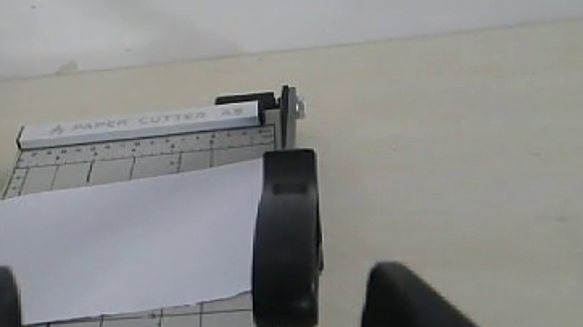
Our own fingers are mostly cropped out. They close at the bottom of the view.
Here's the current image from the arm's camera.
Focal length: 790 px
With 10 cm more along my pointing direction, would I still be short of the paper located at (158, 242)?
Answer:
Yes.
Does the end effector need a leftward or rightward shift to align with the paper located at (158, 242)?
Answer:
Left.
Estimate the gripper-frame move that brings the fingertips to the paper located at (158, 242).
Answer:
1.6 cm left / 14.9 cm down / 28.0 cm forward.
